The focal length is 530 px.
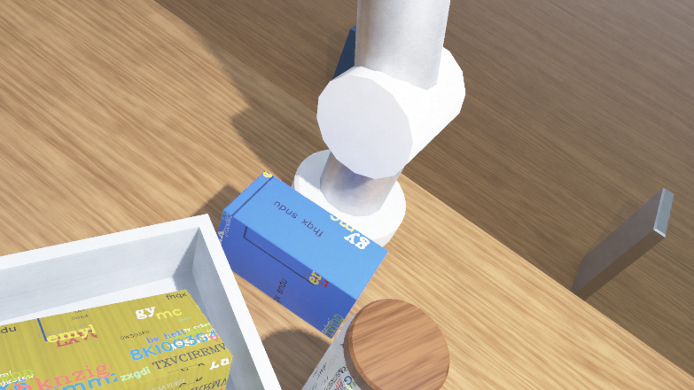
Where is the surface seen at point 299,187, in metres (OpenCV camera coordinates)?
(-0.050, -0.008, 0.554)

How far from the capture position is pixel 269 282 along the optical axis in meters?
0.49

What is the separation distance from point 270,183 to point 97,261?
159 mm

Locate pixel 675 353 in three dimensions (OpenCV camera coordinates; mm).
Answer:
(906, 436, 1464)

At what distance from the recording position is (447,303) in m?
0.56

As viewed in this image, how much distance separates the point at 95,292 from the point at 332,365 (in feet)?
0.73

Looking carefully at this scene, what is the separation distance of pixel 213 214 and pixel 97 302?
140mm

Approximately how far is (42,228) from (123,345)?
23.7 centimetres

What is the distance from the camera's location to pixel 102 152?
55.0 cm

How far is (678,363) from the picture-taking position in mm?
1442

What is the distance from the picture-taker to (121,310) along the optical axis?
0.32 meters

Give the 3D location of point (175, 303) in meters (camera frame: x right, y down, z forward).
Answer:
(-0.111, 0.070, 0.343)

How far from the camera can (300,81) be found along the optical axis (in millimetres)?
1730

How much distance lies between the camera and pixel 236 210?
0.46 m

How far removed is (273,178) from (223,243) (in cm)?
7.5

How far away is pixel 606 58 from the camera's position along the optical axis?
100.70 inches

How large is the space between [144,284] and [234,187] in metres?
0.15

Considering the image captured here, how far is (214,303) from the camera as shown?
1.456 feet
